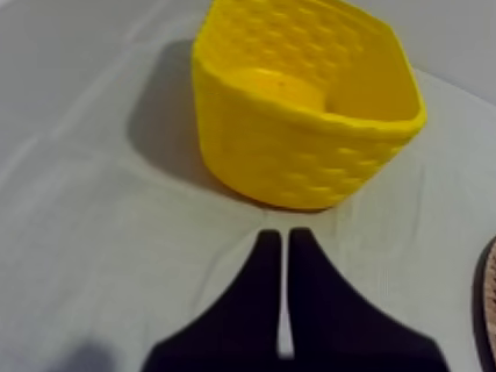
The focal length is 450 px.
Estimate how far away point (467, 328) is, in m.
0.347
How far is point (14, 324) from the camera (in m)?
0.245
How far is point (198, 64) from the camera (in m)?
0.321
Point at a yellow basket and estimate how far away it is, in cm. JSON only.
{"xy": [313, 92], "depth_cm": 52.7}
